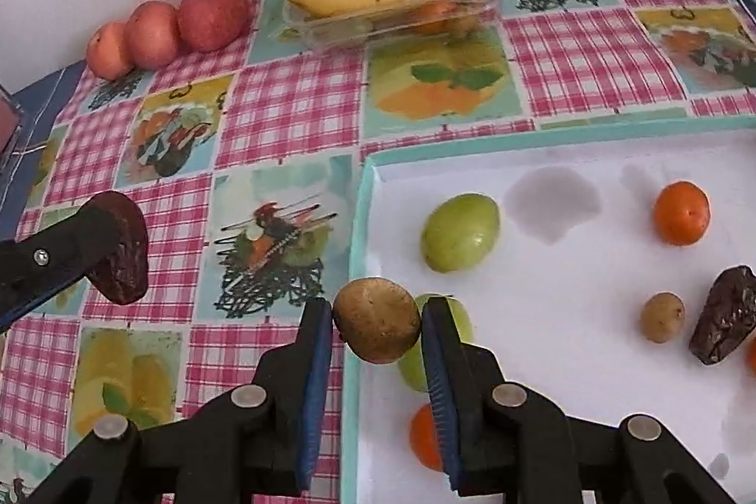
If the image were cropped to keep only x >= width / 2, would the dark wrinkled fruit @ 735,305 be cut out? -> no
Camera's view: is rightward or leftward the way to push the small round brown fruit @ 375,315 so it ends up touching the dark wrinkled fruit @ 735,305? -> rightward
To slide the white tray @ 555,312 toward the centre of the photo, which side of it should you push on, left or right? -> right
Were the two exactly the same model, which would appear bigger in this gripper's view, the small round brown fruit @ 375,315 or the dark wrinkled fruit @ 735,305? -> the small round brown fruit
